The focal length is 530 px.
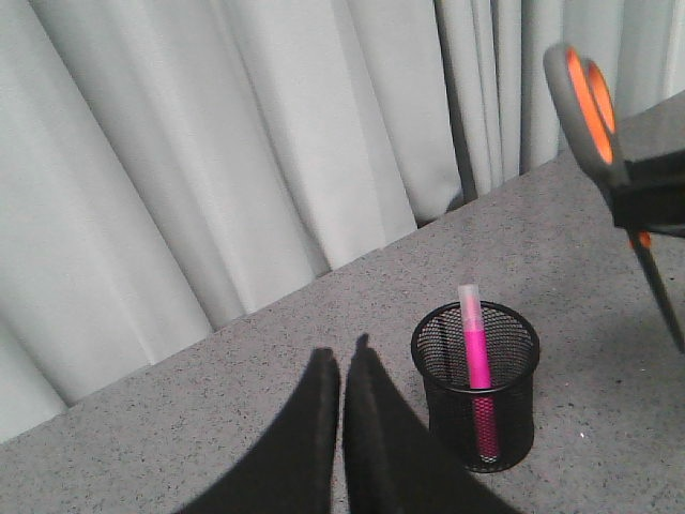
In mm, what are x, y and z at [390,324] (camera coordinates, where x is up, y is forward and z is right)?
(-92, 545, 48)

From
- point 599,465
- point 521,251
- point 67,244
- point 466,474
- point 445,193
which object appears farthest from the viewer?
point 445,193

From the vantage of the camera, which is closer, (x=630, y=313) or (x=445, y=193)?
(x=630, y=313)

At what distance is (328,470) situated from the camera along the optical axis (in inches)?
2.75

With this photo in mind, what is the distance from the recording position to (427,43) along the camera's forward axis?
1.982ft

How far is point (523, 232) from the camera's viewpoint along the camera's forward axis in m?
0.628

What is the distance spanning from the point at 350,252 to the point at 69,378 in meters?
0.330

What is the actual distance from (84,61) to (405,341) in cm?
38.1

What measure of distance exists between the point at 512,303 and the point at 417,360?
20.3cm

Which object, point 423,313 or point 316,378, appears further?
point 423,313

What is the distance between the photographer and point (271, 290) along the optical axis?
0.601 metres

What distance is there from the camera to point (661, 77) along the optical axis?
813mm

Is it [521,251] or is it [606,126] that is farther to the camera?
[521,251]

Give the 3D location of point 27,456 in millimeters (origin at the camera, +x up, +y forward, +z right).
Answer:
(-204, 491, -292)

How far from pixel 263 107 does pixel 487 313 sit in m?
0.301

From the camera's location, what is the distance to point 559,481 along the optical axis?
37.9cm

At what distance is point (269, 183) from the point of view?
55.0 centimetres

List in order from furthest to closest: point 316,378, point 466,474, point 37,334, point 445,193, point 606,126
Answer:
point 445,193 > point 37,334 > point 606,126 > point 316,378 > point 466,474

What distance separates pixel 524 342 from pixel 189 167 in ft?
1.062

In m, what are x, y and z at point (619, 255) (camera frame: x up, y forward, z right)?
(-0.021, 0.563, 0.292)

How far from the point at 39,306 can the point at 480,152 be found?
538 millimetres

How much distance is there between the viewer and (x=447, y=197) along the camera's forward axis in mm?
735

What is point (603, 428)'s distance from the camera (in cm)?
40.6
